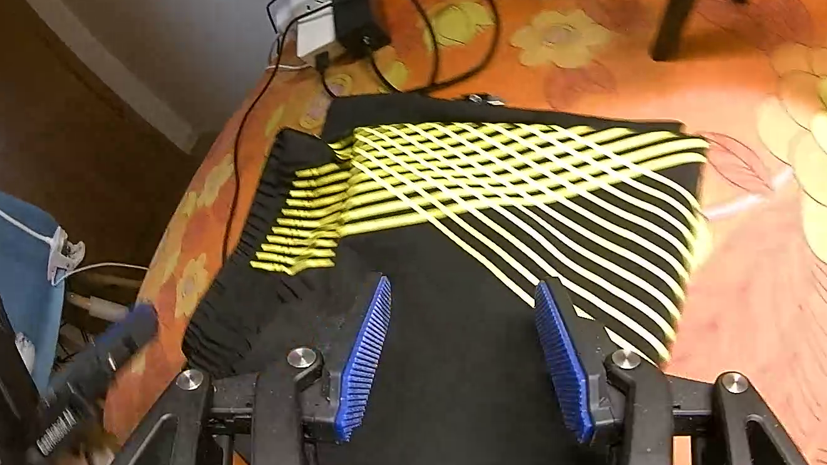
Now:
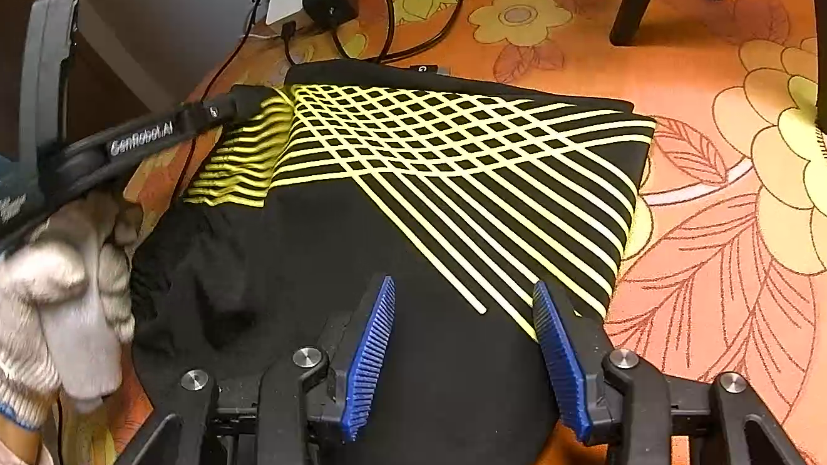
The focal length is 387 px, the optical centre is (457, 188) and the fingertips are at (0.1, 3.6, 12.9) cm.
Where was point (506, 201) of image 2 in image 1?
[584, 227]
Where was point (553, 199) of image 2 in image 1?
[628, 220]
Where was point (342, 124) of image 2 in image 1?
[403, 163]
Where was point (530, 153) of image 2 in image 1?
[596, 177]
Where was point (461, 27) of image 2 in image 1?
[503, 50]
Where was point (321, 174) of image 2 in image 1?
[391, 217]
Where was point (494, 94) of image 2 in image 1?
[552, 122]
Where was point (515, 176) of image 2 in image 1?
[588, 202]
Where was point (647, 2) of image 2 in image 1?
[685, 18]
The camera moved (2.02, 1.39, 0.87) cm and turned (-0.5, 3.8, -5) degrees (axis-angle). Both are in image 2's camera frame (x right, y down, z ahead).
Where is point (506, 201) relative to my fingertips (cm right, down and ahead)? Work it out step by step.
In image 1: (584, 227)
Lens distortion: too large to triangulate
Depth by eye ≈ 14.1 cm
Right of the camera = (x - centre x) * depth / focal length = (506 - 457) * 14.1 / 387 = 1.8 cm
Down from the camera = (y - centre y) * depth / focal length = (201 - 188) * 14.1 / 387 = 0.5 cm
Offset = (right, down, depth) - fingertips = (1.8, 0.5, 14.1) - (0.1, 3.6, 12.9) = (1.7, -3.1, 1.2) cm
Would closing now pinch that exact spot? no
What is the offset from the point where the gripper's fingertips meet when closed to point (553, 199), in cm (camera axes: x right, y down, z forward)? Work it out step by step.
In image 1: (628, 220)
Lens distortion: too large to triangulate
Depth by eye ≈ 13.5 cm
Right of the camera = (x - centre x) * depth / focal length = (553 - 457) * 13.5 / 387 = 3.3 cm
Down from the camera = (y - centre y) * depth / focal length = (199 - 188) * 13.5 / 387 = 0.4 cm
Offset = (right, down, depth) - fingertips = (3.3, 0.4, 13.5) - (0.1, 3.6, 12.9) = (3.2, -3.2, 0.6) cm
Would closing now pinch that exact spot? no
